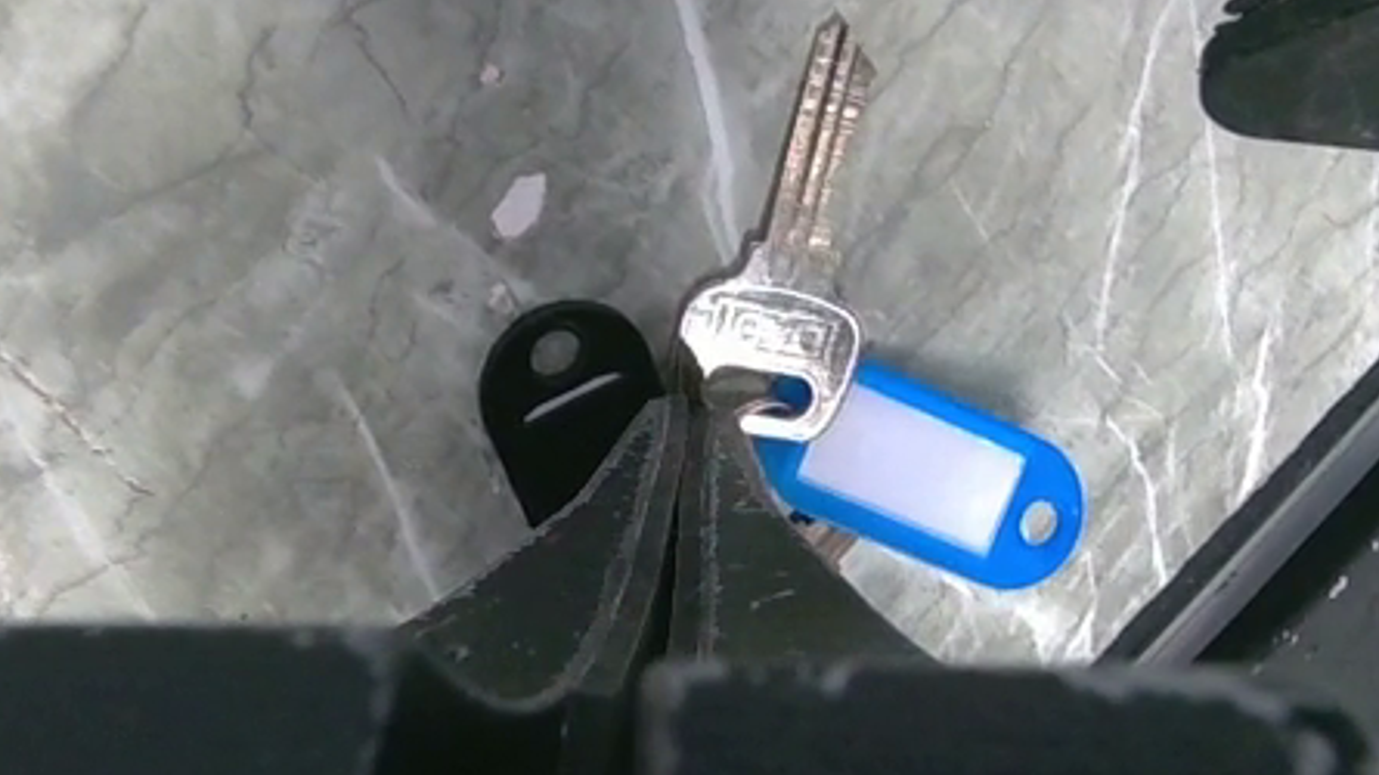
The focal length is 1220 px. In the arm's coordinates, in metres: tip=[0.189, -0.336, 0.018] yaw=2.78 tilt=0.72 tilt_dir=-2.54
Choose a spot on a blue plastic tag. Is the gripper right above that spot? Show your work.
Blue plastic tag: at (915, 472)
Going straight down, the gripper lands at: (672, 410)
Gap right in the image ≈ 0.033 m
Gap up in the image ≈ -0.013 m
Image right, in the arm's axes = (cos(yaw), sin(yaw)) = (cos(2.78), sin(2.78)) = (-0.935, 0.354)
Image up, in the arm's axes = (-sin(yaw), cos(yaw)) = (-0.354, -0.935)
Move = gap right × image right + gap up × image up = 0.033 × (-0.935, 0.354) + (-0.013) × (-0.354, -0.935) = (-0.026, 0.024) m
Target = tip + move = (0.189, -0.336) + (-0.026, 0.024) = (0.163, -0.312) m
Distance to move = √((-0.026)² + 0.024²) = 0.035 m
Lined up (within 0.02 m)? 0.035 ≥ 0.02, so no
